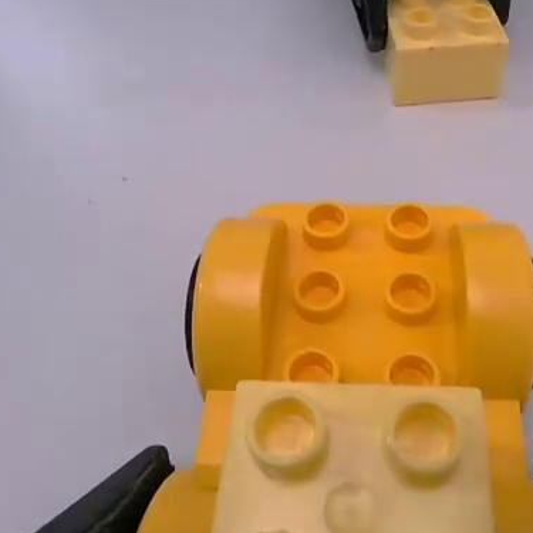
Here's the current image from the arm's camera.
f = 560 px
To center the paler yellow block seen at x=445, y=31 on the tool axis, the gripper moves 2.5 centimetres to the right and 6.5 centimetres up.
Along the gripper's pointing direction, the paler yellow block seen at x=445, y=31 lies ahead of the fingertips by 10.0 centimetres.
